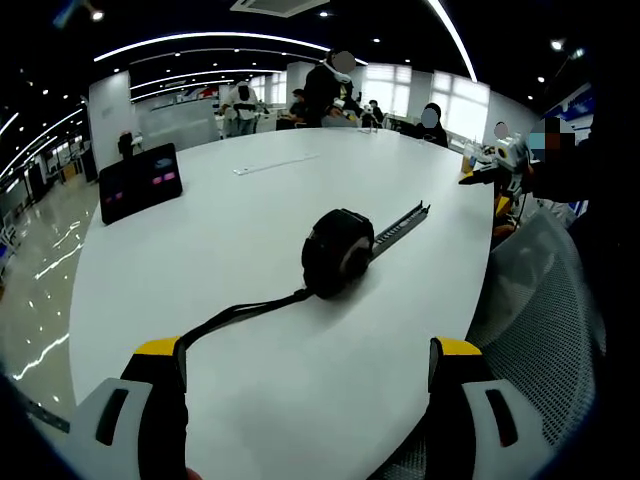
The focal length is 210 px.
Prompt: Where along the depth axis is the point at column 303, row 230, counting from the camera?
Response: 333mm

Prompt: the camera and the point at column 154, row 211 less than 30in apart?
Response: Yes

